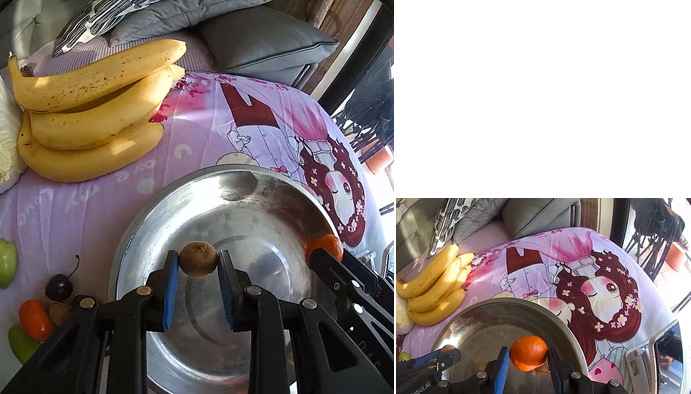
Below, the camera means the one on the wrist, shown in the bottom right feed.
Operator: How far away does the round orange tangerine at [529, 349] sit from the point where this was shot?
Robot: About 113mm
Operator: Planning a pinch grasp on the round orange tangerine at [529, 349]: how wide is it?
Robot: About 36mm
